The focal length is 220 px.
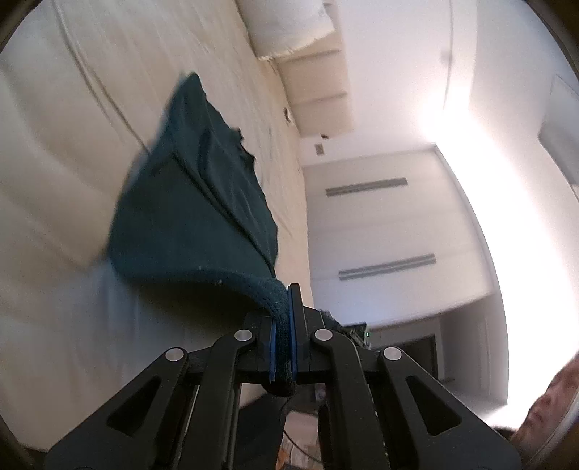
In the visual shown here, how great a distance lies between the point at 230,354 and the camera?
0.07m

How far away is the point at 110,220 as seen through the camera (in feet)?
0.53

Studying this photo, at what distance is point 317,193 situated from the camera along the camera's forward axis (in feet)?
9.21

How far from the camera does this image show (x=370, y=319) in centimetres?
207.9

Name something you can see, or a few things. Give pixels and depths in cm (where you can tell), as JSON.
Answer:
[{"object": "pillow", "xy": [289, 25]}, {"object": "dark teal knitted garment", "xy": [191, 216], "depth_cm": 28.4}, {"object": "person", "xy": [550, 408]}, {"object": "cream bed", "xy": [54, 180]}]

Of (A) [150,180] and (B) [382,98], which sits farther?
(B) [382,98]

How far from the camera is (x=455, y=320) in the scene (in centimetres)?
294.2

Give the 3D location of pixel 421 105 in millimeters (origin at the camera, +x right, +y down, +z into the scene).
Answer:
(1640, -1569, 1969)

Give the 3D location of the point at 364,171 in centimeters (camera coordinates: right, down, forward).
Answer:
(108.2, -88.2, 279.4)

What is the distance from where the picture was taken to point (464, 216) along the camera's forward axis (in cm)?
221.7

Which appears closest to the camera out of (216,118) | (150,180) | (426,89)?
(150,180)

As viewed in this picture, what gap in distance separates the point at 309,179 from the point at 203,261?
278.0cm

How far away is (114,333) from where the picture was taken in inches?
5.67

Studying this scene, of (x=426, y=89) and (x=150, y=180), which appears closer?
(x=150, y=180)

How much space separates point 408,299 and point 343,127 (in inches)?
78.87

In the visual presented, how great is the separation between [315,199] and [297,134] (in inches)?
37.10

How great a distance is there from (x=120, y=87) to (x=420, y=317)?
2.67 meters

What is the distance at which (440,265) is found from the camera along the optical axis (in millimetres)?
2099
